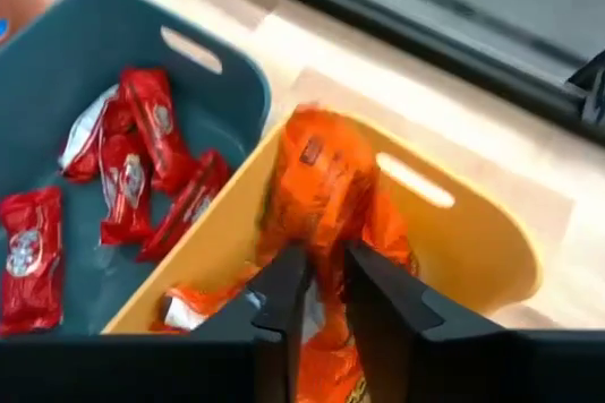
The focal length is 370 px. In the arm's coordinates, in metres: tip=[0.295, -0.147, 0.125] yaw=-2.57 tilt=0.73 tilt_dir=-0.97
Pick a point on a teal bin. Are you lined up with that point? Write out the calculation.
Teal bin: pixel (8, 113)
Spot straight below the gripper: (319, 302)
Error right in the image ~ -0.181 m
Error up in the image ~ 0.101 m
Image right, in the arm's axes = (cos(yaw), sin(yaw)) = (cos(-2.57), sin(-2.57)) = (-0.841, -0.541)
Image up, in the arm's axes = (-sin(yaw), cos(yaw)) = (0.541, -0.841)
Move = error right * image right + error up * image up = -0.181 * (-0.841, -0.541) + 0.101 * (0.541, -0.841) = (0.207, 0.013) m
Goal = tip + move = (0.295, -0.147) + (0.207, 0.013) = (0.502, -0.134) m
Length of the move = sqrt(0.207**2 + 0.013**2) = 0.207 m
Lined up (within 0.02 m)? 0.207 >= 0.02, so no
